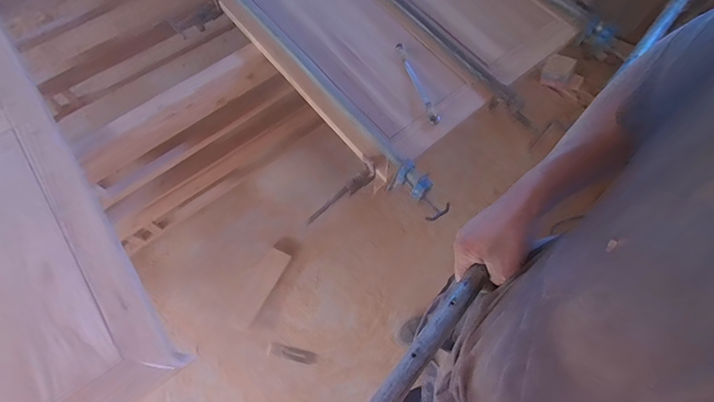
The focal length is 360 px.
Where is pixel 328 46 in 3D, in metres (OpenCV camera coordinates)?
(-0.077, -0.422, 0.975)

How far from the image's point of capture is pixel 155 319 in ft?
2.379

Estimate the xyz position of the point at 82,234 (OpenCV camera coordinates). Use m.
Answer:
(-0.596, 0.074, 0.775)

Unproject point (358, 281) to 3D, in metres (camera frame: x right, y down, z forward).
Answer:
(0.007, 0.326, 1.443)

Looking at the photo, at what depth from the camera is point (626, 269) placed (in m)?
0.209

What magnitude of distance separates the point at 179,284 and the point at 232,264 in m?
0.211

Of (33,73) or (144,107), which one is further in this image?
(33,73)

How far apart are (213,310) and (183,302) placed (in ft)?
0.394

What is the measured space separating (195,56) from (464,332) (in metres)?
1.928

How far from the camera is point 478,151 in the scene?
1540 millimetres

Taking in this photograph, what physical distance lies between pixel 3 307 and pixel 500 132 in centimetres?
156.5

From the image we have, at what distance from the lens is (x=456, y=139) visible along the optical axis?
155.9cm

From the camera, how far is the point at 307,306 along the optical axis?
1399 mm

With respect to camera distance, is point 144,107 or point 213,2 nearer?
point 144,107

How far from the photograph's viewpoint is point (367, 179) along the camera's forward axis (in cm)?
88.0

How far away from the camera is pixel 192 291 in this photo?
1374mm

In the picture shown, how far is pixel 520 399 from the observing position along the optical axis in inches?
12.03

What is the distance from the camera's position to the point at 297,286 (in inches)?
55.89

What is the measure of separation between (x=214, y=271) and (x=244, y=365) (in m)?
0.368

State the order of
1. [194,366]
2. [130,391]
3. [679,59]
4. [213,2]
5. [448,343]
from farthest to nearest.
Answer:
[194,366] > [213,2] > [130,391] > [448,343] > [679,59]

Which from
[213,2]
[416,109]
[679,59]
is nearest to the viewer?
[679,59]

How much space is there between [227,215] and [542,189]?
4.306 ft

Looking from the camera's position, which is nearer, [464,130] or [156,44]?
[464,130]
